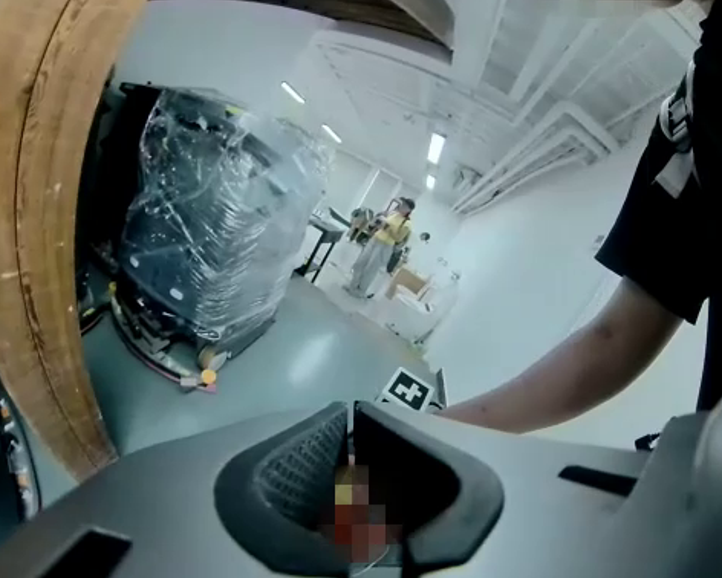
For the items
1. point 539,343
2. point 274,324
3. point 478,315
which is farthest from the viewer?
point 478,315

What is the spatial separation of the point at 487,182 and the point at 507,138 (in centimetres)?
89.4

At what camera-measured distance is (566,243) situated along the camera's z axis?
1.219 m

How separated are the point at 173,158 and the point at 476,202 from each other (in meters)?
4.515

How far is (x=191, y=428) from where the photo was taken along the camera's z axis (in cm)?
69.2

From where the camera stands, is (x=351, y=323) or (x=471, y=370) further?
(x=351, y=323)

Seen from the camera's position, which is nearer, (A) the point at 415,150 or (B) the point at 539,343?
(B) the point at 539,343

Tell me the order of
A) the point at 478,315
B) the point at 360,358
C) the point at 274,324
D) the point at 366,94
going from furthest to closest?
1. the point at 366,94
2. the point at 478,315
3. the point at 360,358
4. the point at 274,324

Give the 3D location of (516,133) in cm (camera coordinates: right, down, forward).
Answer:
(165.3, -165.0, 193.9)

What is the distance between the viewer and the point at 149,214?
0.567 meters

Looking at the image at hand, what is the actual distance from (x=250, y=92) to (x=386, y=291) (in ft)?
10.715

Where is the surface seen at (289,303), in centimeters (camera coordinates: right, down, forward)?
(-58.7, 12.0, 185.6)

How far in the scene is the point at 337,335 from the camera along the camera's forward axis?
1.876m

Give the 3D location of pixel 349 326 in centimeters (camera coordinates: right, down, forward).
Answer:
(-10.7, 35.1, 213.9)

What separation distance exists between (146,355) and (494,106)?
115.45 inches

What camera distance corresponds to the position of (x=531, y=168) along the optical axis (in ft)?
6.483

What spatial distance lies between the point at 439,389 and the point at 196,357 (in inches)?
70.20

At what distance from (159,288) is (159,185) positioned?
37.0 cm

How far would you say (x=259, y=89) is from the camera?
60.96 inches

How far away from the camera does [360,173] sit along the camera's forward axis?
499.6 cm

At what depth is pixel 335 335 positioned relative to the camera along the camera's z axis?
186.7 cm

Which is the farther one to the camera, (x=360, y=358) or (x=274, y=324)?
(x=360, y=358)

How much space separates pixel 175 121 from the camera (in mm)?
472
